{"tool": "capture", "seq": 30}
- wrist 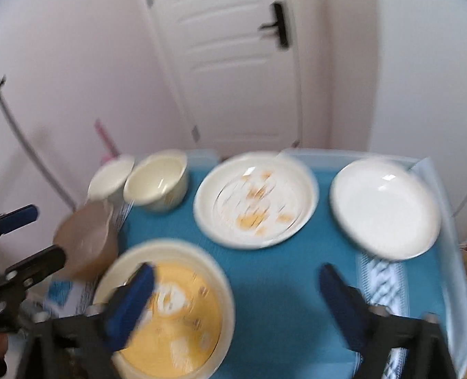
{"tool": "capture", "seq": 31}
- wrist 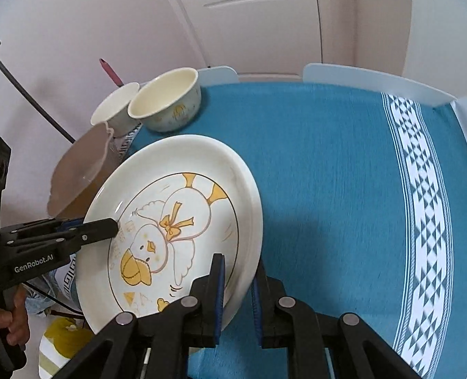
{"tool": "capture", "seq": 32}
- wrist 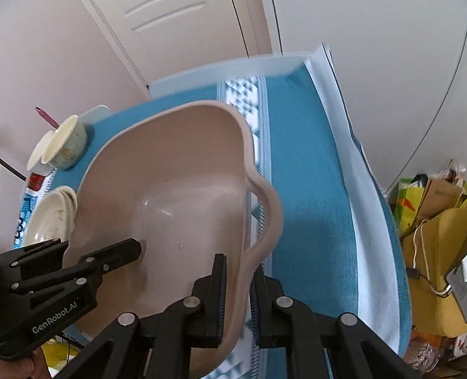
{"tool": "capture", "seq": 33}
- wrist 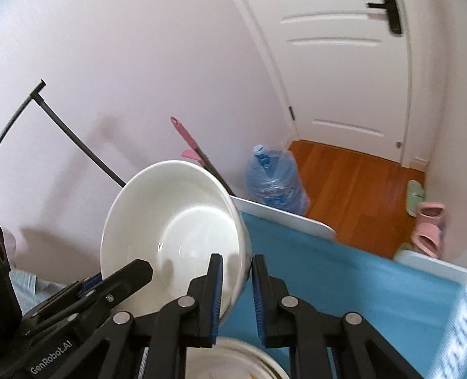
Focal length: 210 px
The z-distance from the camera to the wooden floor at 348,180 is 1110 mm.
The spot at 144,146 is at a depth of 715 mm.
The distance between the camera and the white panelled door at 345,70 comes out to 836 mm.
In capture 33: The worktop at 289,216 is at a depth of 289 mm.
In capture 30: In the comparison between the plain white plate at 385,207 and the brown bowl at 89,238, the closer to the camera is the plain white plate.
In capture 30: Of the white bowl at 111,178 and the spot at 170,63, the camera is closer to the white bowl at 111,178.
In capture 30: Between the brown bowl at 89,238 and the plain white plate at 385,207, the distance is 519 mm.
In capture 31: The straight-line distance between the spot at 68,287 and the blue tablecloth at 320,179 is 352 mm.
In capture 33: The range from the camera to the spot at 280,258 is 276 mm.
